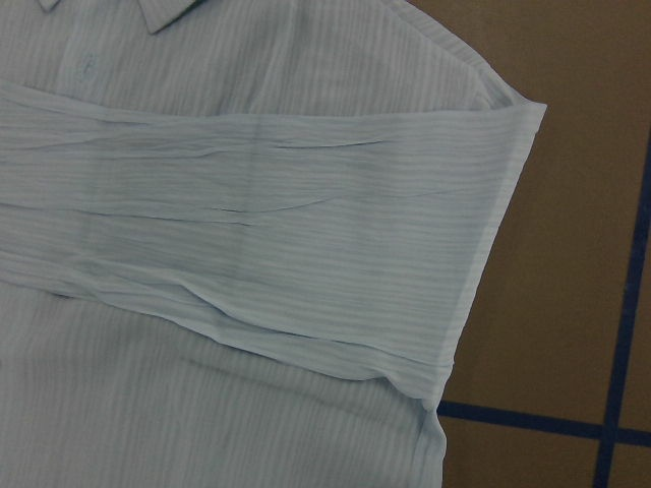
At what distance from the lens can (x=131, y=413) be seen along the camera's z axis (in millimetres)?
285

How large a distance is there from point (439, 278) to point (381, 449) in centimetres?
11.1

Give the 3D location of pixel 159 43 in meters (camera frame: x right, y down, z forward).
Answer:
(-0.105, -0.124, 0.293)

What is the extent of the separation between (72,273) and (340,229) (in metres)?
0.164

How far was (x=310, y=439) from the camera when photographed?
0.289 meters

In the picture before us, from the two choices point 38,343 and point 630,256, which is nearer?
point 38,343

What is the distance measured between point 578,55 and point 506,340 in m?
0.191

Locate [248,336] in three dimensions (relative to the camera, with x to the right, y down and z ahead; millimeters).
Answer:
(-47, 57, 285)

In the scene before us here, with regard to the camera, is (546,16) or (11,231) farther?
(546,16)

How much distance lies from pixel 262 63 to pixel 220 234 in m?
0.110

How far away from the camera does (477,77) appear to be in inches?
11.78

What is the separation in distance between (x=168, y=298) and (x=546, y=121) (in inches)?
10.34

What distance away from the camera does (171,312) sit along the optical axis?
0.282 meters

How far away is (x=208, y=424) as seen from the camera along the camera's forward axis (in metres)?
0.287

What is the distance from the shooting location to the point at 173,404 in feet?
0.938

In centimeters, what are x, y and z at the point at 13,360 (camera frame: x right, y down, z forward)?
(-18.8, 7.1, 28.2)

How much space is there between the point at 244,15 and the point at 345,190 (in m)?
0.126

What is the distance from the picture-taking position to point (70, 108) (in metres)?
0.288

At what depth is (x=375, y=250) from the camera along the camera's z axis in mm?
293

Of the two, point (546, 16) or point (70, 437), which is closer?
point (70, 437)

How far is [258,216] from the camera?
0.956 ft
